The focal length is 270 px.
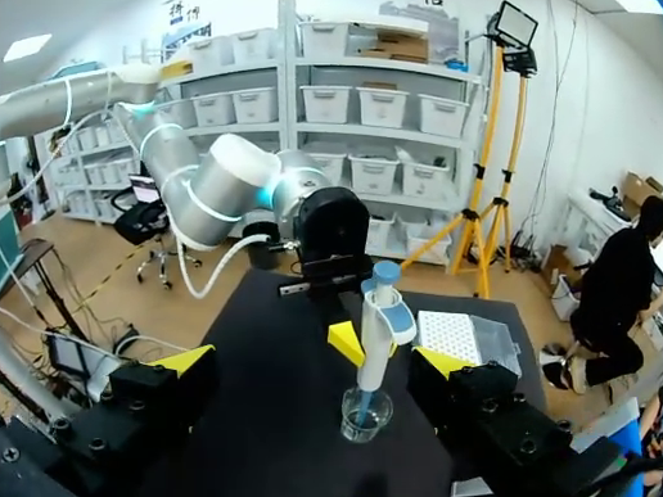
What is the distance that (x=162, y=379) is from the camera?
6.5cm

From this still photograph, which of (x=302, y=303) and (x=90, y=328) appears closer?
(x=302, y=303)

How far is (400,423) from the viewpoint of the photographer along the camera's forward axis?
34.8cm

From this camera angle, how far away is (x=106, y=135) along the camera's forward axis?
1741 millimetres

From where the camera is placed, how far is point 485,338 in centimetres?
45.6

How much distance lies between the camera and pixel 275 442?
1.039ft

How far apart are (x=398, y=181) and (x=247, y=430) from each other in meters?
1.652

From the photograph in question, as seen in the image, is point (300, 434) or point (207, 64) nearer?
point (300, 434)

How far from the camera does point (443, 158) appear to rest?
5.210 ft

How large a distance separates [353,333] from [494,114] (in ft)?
4.920

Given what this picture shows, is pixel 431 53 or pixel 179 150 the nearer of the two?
pixel 179 150

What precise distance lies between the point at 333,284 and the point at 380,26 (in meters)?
1.642

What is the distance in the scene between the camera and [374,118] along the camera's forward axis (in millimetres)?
1441

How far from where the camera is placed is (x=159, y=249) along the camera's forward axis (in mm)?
2029

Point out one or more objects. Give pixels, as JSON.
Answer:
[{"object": "clear tip box", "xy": [464, 335]}]

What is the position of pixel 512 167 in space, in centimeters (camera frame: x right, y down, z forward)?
(120.0, -53.7, 144.8)

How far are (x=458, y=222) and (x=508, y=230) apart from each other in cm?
49.9

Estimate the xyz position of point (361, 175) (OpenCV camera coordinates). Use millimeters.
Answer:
(184, -441, 1589)
